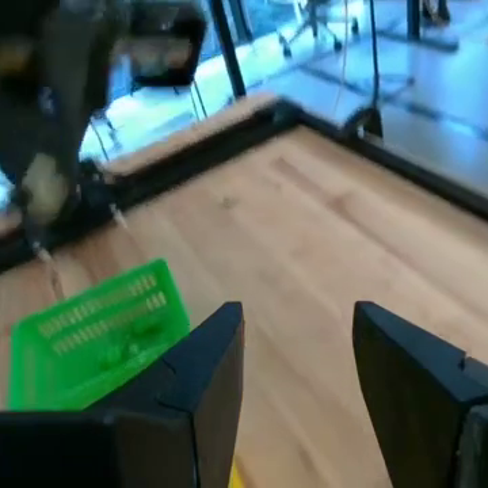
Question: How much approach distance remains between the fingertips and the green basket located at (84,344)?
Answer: About 27.1 cm.

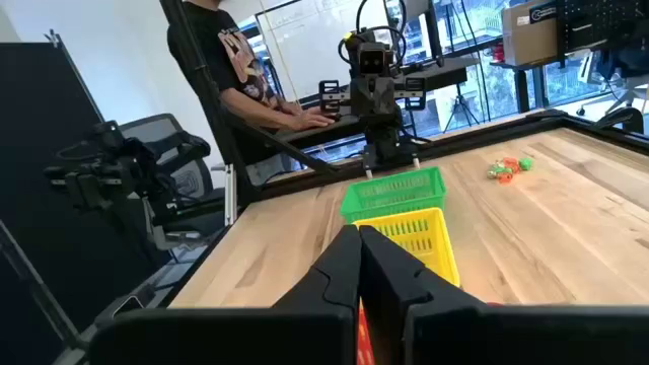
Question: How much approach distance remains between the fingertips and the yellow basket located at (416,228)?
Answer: About 26.8 cm.

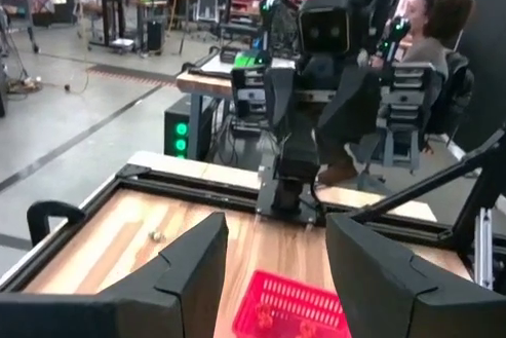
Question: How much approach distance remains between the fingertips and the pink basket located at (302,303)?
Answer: About 29.3 cm.

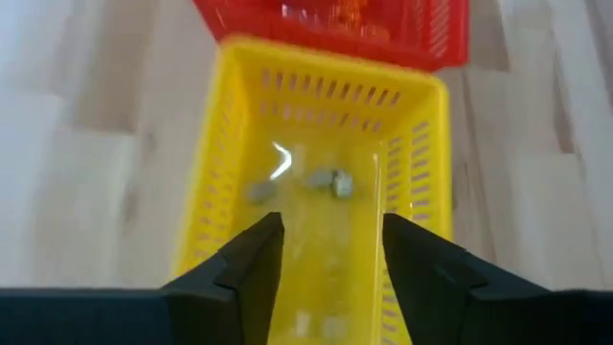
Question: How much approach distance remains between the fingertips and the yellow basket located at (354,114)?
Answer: About 9.0 cm.

